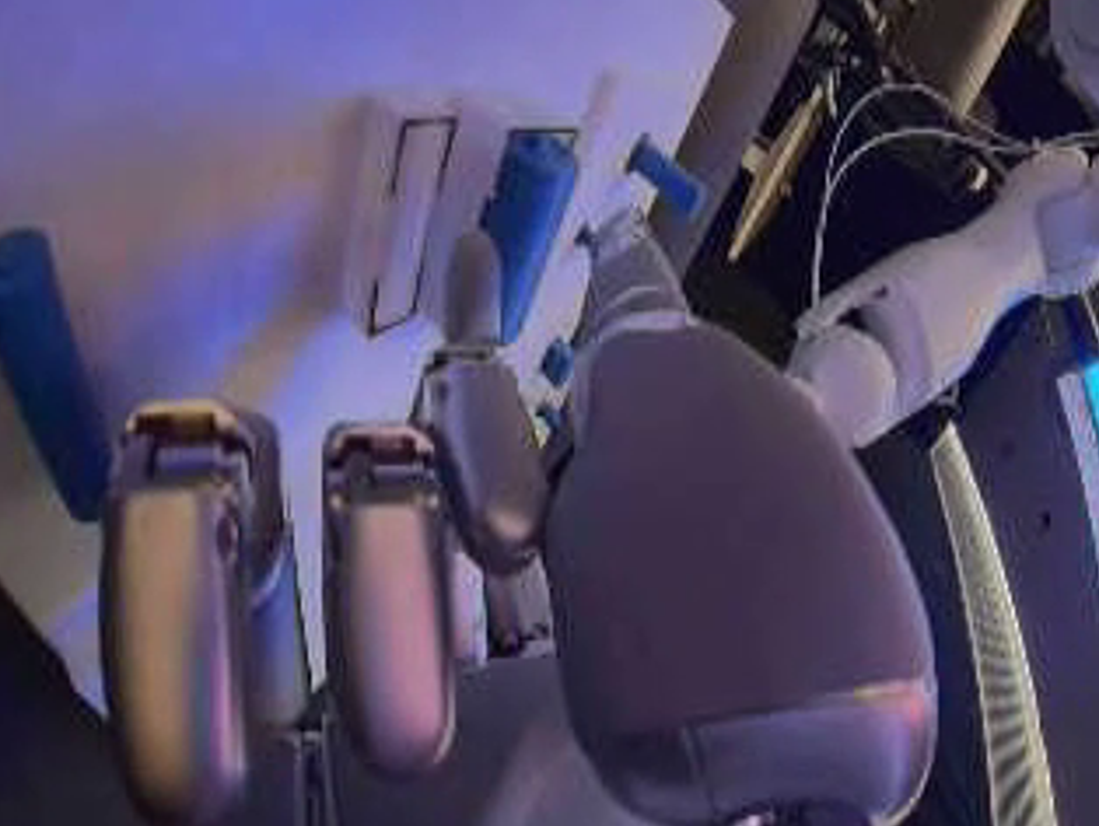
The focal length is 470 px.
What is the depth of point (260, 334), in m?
0.108
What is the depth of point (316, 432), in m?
0.148
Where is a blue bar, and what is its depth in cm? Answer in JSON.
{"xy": [526, 222], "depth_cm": 14.2}
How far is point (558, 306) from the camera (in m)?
0.278
